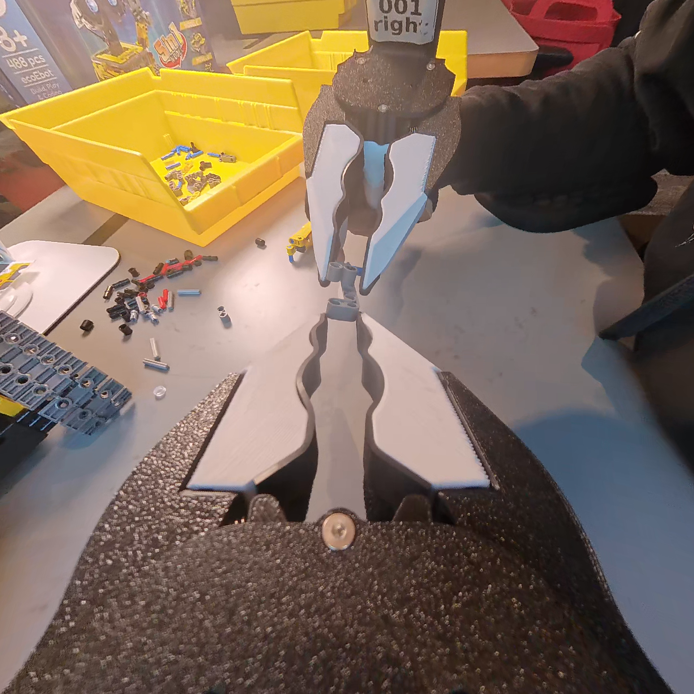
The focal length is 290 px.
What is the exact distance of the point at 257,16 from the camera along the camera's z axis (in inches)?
28.80

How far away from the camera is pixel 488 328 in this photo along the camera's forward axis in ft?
0.792

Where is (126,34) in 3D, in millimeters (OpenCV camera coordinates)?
(-324, -459, 428)

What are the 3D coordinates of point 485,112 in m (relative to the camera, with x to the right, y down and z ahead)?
(0.117, -0.197, 0.245)

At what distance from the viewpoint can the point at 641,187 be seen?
0.936 ft

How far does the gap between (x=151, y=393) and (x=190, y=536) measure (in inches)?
8.41

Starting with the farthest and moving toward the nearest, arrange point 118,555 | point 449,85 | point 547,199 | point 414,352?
1. point 547,199
2. point 449,85
3. point 414,352
4. point 118,555

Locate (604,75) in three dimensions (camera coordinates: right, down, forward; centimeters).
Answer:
(20.5, -21.5, 23.1)

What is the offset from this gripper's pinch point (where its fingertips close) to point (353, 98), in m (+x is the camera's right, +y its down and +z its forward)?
(0.004, -0.137, 0.025)

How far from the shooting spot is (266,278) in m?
0.299

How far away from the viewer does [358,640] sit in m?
0.040

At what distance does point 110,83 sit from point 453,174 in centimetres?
49.6

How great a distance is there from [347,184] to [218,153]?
416 mm

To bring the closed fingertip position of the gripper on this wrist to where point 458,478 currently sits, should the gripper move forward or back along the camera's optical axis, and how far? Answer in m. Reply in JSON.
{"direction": "back", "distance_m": 0.088}

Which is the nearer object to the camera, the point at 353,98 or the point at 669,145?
the point at 353,98

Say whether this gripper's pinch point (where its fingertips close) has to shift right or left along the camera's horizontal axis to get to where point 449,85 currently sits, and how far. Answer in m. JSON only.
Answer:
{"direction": "right", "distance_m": 0.062}

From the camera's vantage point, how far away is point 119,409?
22.2 cm

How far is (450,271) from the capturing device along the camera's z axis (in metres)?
0.285

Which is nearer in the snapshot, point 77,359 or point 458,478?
point 458,478

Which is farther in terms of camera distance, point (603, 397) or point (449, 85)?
point (603, 397)

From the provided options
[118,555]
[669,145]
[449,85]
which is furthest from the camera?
[669,145]

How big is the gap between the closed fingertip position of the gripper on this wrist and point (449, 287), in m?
0.159

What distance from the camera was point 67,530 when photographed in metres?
0.176

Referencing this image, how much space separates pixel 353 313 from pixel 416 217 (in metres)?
0.071

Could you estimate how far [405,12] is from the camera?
6.48 inches

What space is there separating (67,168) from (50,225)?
0.277ft
